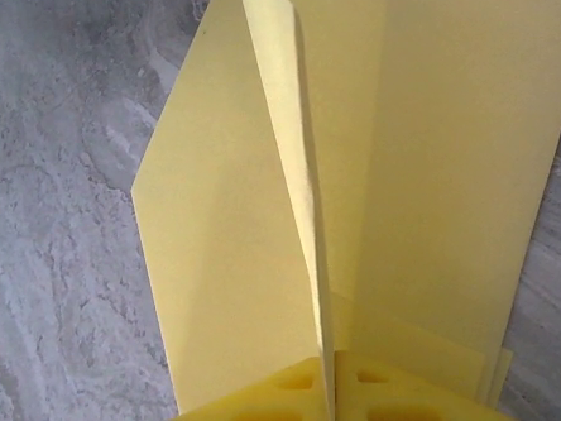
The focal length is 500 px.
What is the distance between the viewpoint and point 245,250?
0.12 metres

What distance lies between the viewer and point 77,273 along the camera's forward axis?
0.14 meters

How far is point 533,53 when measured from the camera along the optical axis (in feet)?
0.30

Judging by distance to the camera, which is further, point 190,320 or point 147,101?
point 147,101

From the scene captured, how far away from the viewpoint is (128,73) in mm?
153

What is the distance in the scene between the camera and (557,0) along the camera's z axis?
0.09m

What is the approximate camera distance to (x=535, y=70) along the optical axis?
9.1 centimetres

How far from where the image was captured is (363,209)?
0.10 metres

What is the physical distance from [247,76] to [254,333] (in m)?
0.07

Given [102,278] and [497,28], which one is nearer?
[497,28]

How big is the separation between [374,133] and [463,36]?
2.7 cm

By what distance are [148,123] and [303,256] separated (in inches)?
2.55

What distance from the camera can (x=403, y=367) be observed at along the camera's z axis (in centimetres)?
9.2

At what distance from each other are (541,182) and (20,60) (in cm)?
17.7

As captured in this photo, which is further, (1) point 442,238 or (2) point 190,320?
(2) point 190,320

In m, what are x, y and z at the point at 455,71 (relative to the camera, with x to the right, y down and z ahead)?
(0.036, -0.029, 0.097)

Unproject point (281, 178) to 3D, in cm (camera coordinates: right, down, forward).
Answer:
(0.0, -0.7, 11.6)

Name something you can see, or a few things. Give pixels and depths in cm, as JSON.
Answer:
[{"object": "paper", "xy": [454, 118], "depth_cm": 9.6}]
